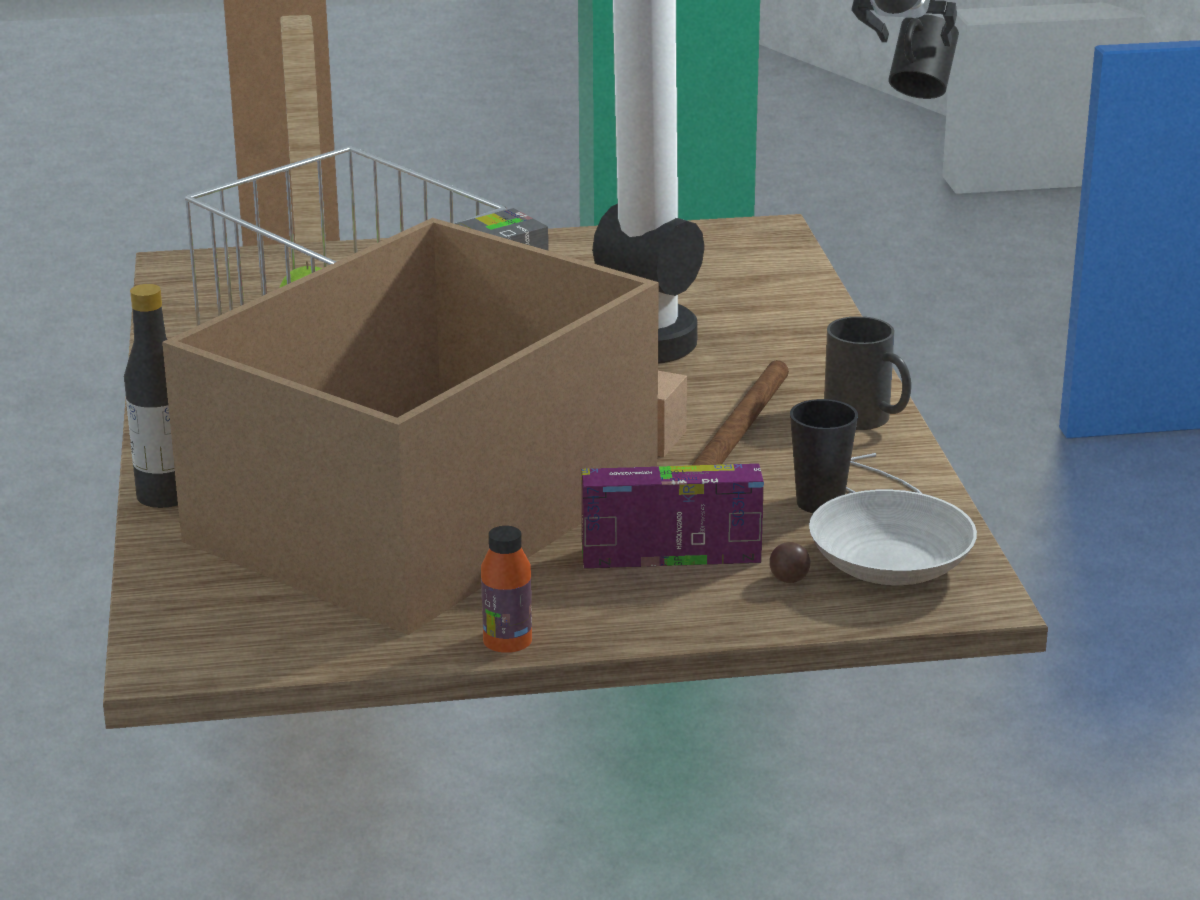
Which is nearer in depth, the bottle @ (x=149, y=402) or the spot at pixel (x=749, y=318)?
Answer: bottle @ (x=149, y=402)
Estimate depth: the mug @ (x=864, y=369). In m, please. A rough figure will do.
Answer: 2.6
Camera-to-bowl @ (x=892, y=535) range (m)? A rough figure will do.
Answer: 2.4
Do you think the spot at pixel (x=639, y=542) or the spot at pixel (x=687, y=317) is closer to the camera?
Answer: spot at pixel (x=639, y=542)
